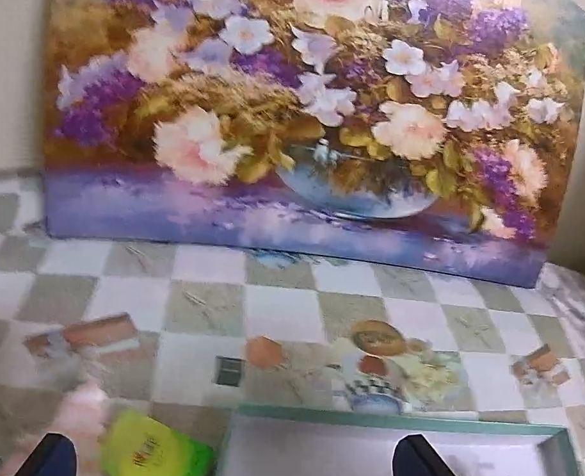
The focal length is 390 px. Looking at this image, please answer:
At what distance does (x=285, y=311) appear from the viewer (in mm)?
336

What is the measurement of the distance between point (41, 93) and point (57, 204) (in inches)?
6.46

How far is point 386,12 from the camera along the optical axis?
0.33m

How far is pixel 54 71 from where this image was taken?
0.30 meters

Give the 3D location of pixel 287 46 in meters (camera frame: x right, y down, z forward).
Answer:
(0.001, -0.179, 0.334)

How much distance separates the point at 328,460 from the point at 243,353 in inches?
4.17

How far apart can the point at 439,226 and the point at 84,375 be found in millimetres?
375

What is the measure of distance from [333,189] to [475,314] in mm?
200

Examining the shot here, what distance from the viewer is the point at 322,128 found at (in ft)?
1.20

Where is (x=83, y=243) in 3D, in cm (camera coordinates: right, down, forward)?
(-21.0, -0.2, 36.1)

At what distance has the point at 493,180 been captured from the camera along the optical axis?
15.93 inches

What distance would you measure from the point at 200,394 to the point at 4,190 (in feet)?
1.14

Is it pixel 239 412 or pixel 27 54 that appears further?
pixel 27 54

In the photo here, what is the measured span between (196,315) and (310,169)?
174mm

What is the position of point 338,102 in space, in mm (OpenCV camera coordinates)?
(46, -130, 359)

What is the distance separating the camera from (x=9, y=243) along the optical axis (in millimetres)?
345

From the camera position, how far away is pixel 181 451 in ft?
0.64

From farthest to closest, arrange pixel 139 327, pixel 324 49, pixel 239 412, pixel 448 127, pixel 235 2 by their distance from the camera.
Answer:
1. pixel 448 127
2. pixel 324 49
3. pixel 235 2
4. pixel 139 327
5. pixel 239 412

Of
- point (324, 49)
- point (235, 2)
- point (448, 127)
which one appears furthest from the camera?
point (448, 127)

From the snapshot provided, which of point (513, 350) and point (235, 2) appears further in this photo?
point (513, 350)

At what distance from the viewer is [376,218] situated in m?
0.40

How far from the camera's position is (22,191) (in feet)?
1.25

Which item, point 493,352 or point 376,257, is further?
point 376,257
